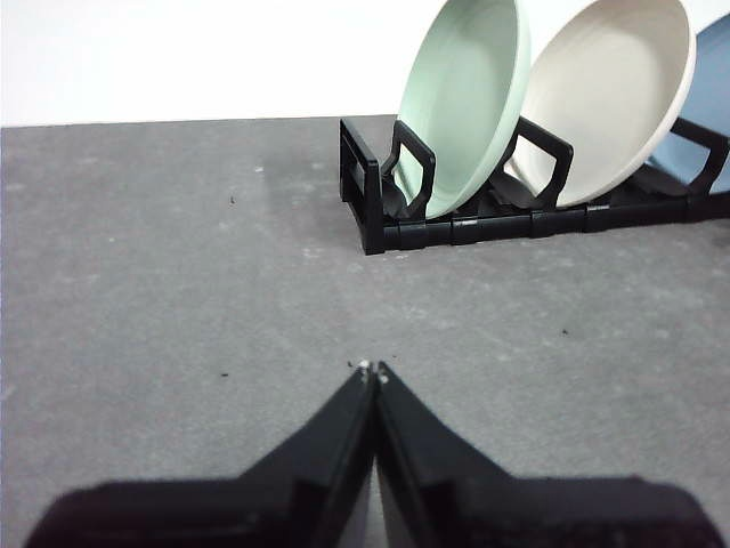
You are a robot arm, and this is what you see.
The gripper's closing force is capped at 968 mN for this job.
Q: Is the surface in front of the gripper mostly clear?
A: Yes, mostly clear.
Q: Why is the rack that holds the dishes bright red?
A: It isn't red; the rack is black.
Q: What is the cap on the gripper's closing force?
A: 968 mN.
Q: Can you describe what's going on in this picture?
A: A dark gripper points out over a grey surface that is mostly empty apart from a few small specks. Toward the upper right, a black rack holds pale green, off-white and blue plates upright. The background behind the surface is bright white.
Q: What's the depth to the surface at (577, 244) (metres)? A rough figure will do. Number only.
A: 0.45
